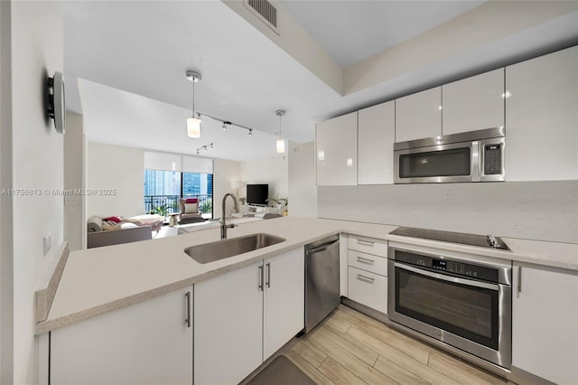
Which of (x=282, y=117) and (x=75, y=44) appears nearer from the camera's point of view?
(x=75, y=44)

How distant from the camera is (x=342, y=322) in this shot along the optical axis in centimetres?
193

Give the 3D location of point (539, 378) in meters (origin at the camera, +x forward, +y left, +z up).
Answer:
(1.23, -1.54, -1.14)

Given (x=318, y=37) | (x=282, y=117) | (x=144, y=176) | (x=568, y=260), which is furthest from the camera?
(x=144, y=176)

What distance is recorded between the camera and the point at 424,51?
159cm

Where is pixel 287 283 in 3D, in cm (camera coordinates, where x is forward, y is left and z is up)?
(152, 1, -69)

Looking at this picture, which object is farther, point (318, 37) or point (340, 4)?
point (318, 37)

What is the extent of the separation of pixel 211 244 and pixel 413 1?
7.42ft

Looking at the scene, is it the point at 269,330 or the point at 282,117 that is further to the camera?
the point at 282,117

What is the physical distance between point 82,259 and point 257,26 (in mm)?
1752

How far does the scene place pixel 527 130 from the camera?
56.4 inches

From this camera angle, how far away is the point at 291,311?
1.56 metres

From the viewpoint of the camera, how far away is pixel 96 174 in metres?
5.98

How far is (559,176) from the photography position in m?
1.34

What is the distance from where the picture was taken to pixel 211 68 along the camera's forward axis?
160 centimetres

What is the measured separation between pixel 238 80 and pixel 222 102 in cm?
54

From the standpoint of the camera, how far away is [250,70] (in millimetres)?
1630

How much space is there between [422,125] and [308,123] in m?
1.44

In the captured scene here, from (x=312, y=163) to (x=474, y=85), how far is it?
2.48 meters

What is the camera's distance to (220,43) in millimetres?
1340

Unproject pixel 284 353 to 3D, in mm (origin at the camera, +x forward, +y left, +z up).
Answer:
(1571, 32, -1265)

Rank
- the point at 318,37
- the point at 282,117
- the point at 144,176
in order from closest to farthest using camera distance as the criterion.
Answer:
the point at 318,37 < the point at 282,117 < the point at 144,176

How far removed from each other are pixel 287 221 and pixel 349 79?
1762mm
